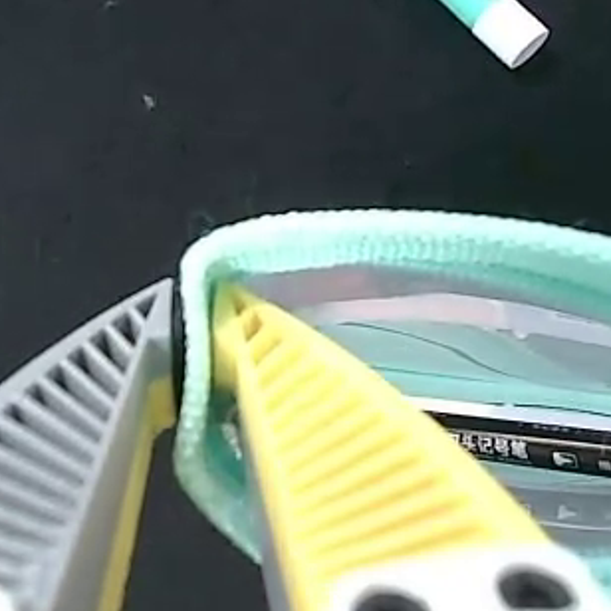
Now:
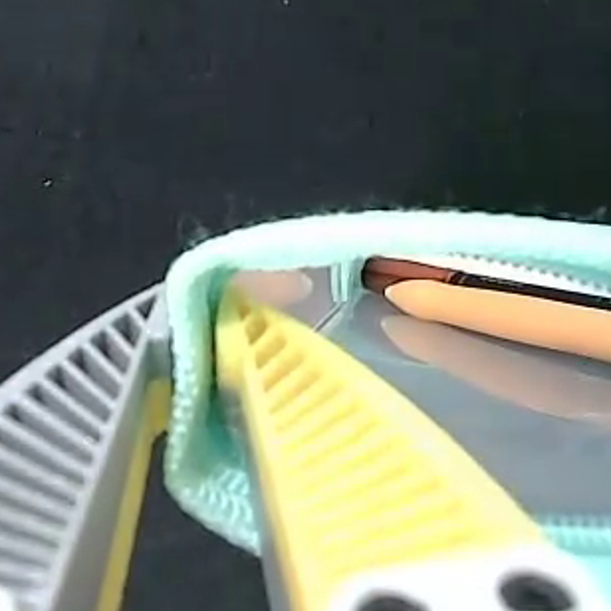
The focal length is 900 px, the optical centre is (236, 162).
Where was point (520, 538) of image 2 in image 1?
on the gripper
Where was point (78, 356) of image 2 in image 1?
on the gripper
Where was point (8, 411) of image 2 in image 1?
on the gripper
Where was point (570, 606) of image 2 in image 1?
on the gripper
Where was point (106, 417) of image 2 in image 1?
on the gripper
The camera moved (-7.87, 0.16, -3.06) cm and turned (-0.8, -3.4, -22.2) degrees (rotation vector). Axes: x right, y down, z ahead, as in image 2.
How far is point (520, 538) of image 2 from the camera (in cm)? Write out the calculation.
Match in image 1: it moves with the camera, so can't triangulate
Depth by eye ≈ 8.2 cm
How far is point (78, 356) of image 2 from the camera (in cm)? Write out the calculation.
Match in image 1: it moves with the camera, so can't triangulate
Depth by eye ≈ 11.7 cm
